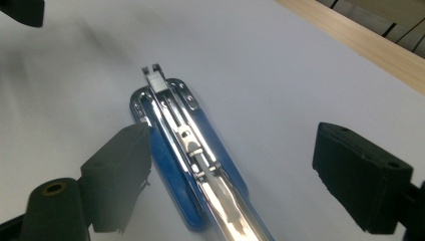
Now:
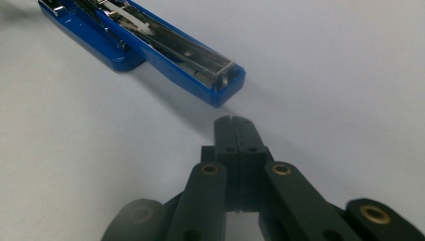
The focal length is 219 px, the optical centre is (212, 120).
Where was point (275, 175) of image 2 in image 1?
on the gripper
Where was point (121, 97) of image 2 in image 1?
out of view
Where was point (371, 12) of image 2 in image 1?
out of view
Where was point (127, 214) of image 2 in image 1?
out of view
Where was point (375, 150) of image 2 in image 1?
out of view
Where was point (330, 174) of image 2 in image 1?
out of view
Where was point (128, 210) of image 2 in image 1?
out of view
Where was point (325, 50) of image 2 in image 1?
out of view
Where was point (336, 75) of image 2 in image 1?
out of view
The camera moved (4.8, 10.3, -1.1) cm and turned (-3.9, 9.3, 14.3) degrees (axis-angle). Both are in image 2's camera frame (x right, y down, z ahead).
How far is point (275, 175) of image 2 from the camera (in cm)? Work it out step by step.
Match in image 1: it moves with the camera, so can't triangulate
Estimated depth ≈ 6.6 cm
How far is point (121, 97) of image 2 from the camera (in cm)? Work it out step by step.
Match in image 1: out of view, so can't triangulate
Estimated depth ≈ 14.8 cm
